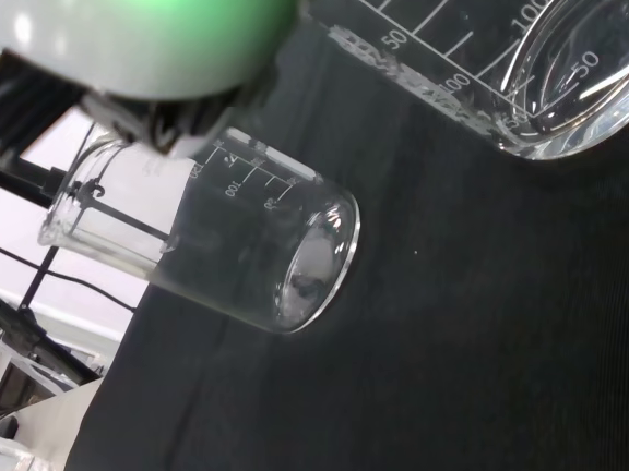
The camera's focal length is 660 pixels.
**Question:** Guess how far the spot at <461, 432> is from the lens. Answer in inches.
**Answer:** about 5.9 inches

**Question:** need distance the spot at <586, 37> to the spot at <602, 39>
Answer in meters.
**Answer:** about 0.003 meters

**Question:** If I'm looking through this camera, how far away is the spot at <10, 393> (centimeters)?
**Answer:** about 325.6 centimeters

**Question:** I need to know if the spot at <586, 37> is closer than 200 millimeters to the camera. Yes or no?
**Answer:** yes

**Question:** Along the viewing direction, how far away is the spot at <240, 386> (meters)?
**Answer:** about 0.274 meters

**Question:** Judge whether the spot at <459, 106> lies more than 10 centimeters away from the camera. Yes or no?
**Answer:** yes

